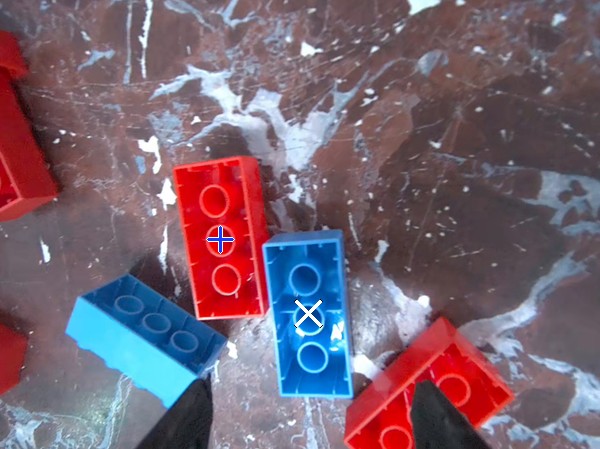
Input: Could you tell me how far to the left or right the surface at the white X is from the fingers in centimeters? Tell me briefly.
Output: Roughly 0.2 cm right for the surface at the white X.
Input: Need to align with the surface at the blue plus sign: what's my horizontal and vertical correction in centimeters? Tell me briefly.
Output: Go 3.6 cm left and 1.3 cm up.
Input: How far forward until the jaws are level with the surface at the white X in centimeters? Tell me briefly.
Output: About 4.4 cm, forward only.
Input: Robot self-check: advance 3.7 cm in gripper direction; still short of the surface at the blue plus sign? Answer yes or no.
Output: Yes
